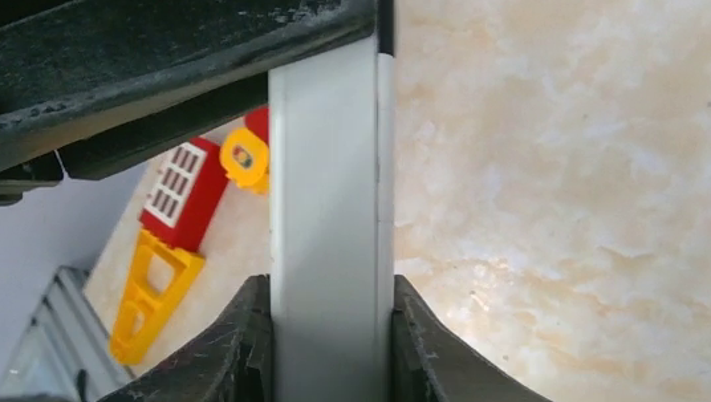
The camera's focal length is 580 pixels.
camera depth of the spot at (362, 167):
110 mm
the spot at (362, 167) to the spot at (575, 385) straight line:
248 mm
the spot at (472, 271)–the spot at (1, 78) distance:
301 mm
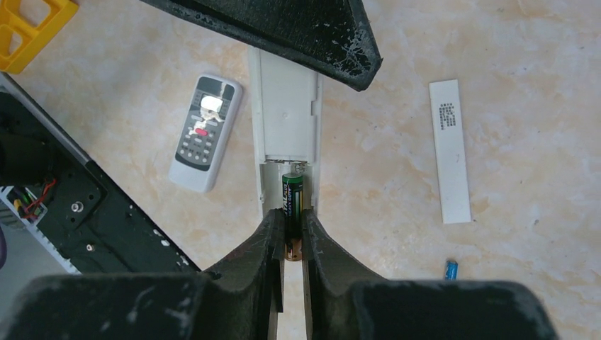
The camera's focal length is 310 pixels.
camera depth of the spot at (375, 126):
336 mm
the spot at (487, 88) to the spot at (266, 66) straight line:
295 mm
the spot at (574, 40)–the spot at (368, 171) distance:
242 mm
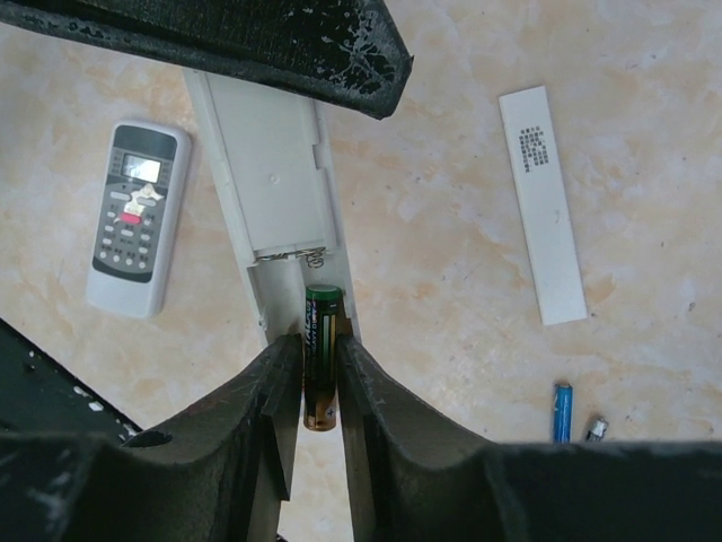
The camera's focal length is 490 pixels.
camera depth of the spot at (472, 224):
328 mm
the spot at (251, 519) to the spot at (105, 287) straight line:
316 mm
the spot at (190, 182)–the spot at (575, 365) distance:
290 mm
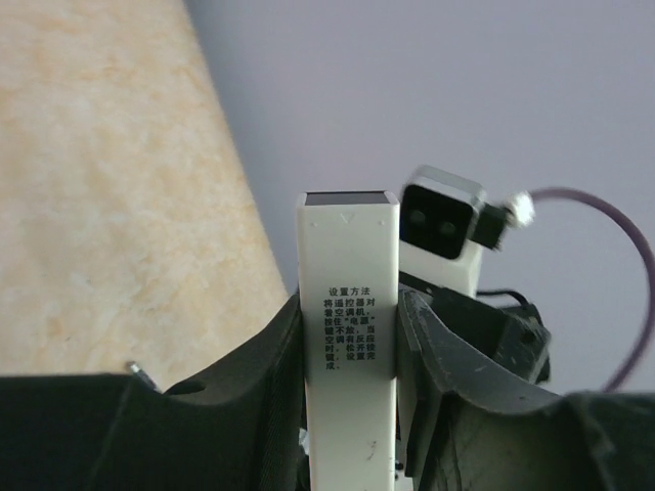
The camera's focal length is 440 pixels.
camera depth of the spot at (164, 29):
672 mm
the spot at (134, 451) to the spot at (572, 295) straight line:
818 mm
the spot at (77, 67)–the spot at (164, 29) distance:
212 mm
